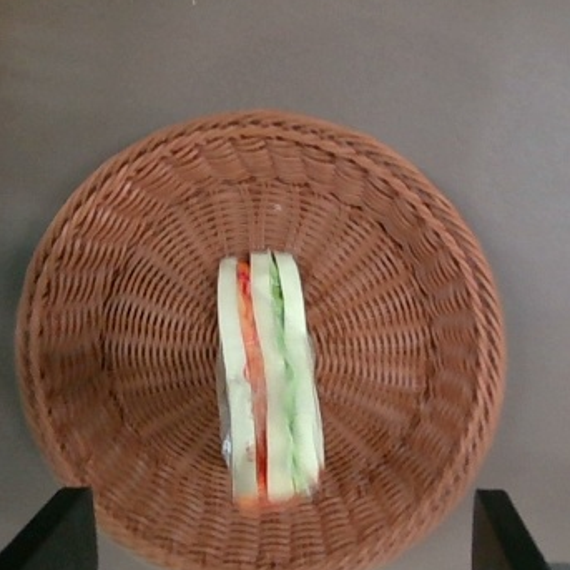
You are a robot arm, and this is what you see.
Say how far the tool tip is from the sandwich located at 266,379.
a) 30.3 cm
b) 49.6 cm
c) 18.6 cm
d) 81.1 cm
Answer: c
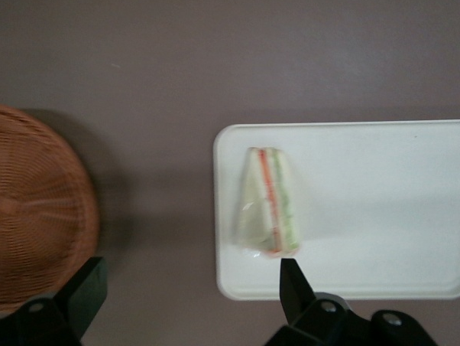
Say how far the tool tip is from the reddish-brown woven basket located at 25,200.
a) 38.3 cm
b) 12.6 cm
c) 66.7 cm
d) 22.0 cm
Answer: a
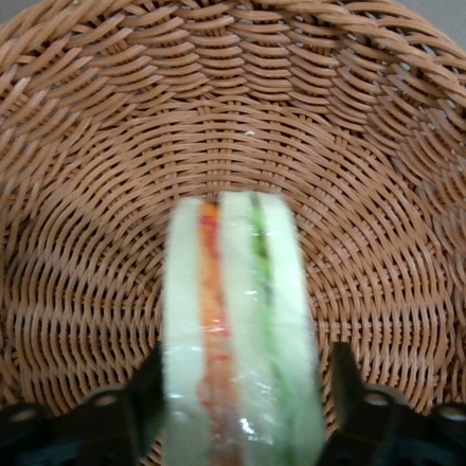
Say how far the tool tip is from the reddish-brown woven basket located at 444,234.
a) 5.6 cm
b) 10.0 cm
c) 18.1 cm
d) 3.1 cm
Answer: b
